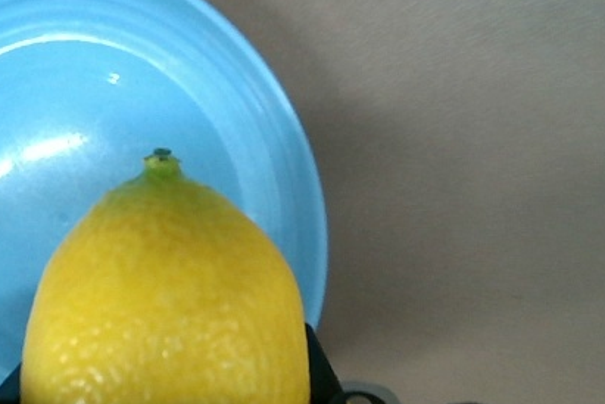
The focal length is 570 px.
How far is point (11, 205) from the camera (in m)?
0.223
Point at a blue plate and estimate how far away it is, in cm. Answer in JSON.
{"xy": [11, 86], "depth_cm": 21.7}
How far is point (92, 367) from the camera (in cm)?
9.7
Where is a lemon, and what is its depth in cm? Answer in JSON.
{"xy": [167, 369], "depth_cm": 9.6}
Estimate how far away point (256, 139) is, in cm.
19.7
